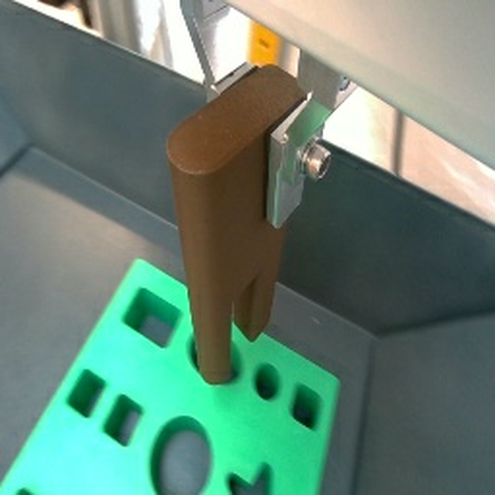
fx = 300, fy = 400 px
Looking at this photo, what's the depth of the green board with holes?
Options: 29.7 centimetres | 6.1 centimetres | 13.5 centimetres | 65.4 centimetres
29.7 centimetres
